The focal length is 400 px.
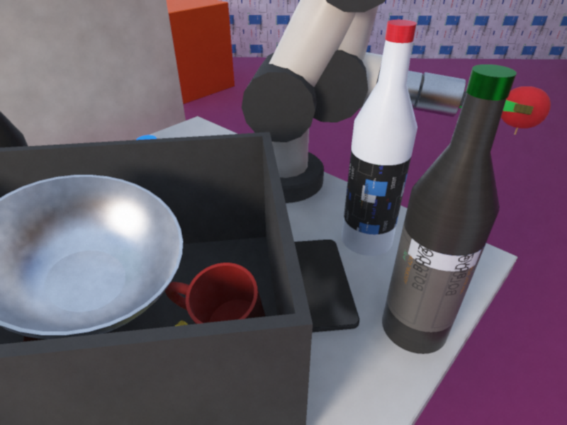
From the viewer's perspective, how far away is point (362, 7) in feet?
1.601

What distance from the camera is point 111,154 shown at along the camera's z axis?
48.9 cm

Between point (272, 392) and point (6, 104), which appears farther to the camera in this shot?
point (6, 104)

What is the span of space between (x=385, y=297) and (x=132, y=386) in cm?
32.7

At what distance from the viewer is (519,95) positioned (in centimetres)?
56.6

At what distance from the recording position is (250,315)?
1.155 feet

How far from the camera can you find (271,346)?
0.922ft

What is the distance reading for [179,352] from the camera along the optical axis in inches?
10.70

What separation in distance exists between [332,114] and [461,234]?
0.329 meters

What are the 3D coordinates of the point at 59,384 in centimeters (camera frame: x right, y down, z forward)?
(-15.6, 11.9, 27.6)

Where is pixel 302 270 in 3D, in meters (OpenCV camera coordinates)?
(0.026, 0.078, 0.537)

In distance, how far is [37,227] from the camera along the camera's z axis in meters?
0.422

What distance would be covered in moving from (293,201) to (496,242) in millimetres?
1290

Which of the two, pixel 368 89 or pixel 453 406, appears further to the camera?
pixel 453 406

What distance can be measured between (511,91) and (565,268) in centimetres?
124.3

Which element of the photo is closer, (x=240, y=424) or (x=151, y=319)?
(x=240, y=424)

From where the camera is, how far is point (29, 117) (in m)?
0.759
